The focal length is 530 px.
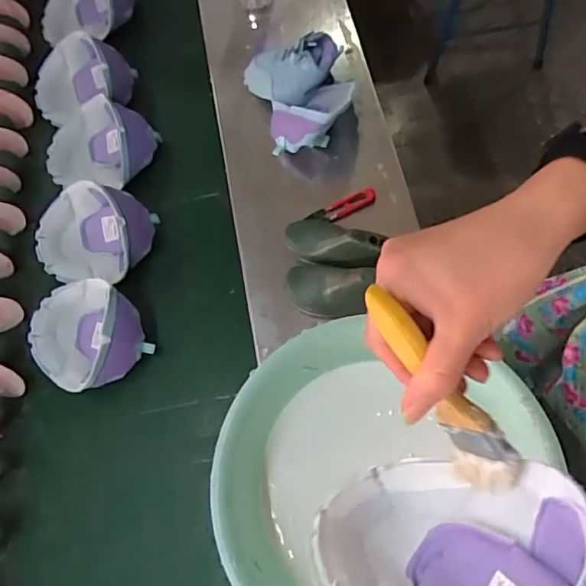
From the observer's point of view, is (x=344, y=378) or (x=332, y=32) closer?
(x=344, y=378)

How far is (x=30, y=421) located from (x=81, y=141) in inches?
16.55

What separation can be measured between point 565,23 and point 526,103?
24.3 centimetres

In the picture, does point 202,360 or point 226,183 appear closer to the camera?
point 202,360

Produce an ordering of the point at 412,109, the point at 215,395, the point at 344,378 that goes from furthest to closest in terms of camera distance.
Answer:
the point at 412,109 > the point at 215,395 > the point at 344,378

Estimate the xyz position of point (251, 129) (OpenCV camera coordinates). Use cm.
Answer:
(-6.2, -24.2, 78.0)

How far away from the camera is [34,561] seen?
625 millimetres

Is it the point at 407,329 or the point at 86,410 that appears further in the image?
the point at 86,410

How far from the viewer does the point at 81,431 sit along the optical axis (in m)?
0.68

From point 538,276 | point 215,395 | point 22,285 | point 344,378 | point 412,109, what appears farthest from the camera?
point 412,109

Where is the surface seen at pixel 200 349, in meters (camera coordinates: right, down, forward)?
(-0.122, 0.075, 0.696)

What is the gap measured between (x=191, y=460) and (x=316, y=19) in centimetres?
75.1

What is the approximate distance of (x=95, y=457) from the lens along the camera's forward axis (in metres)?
0.67

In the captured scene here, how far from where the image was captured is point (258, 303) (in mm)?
679

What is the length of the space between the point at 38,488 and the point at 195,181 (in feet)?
1.53

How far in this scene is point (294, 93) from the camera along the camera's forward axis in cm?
74.4

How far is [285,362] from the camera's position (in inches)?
21.27

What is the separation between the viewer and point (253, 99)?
2.591ft

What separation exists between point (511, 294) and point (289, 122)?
513 millimetres

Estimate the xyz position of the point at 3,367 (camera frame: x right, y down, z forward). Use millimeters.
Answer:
(-375, 97, 682)

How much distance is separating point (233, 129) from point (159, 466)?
0.48m

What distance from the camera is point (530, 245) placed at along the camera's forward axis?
26.2 centimetres

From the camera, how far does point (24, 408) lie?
701 millimetres
